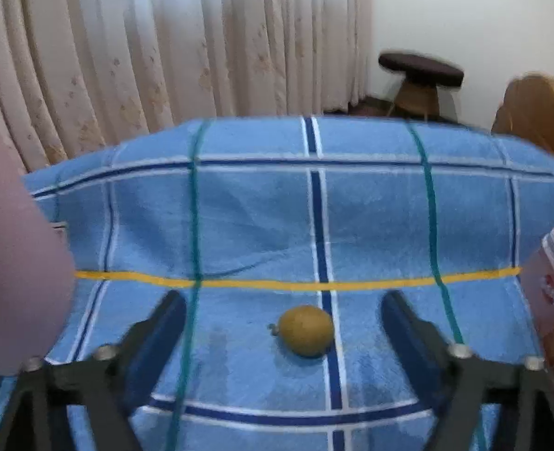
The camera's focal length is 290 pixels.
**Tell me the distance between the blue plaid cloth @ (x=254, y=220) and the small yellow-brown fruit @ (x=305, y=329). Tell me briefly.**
About 0.08 metres, straight-line.

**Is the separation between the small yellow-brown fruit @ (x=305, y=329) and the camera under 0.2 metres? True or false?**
true

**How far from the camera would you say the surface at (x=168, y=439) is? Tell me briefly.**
Somewhere near 0.10 metres.

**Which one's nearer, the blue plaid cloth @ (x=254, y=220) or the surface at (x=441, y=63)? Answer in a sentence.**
The blue plaid cloth @ (x=254, y=220) is closer.

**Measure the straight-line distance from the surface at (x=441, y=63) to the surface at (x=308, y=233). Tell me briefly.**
About 2.10 metres, straight-line.

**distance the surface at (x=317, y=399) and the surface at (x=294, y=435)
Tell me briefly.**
About 0.02 metres apart.

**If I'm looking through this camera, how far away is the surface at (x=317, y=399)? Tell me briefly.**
Looks like 0.12 metres.

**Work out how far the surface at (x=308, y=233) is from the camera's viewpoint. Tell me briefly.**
0.18 metres.

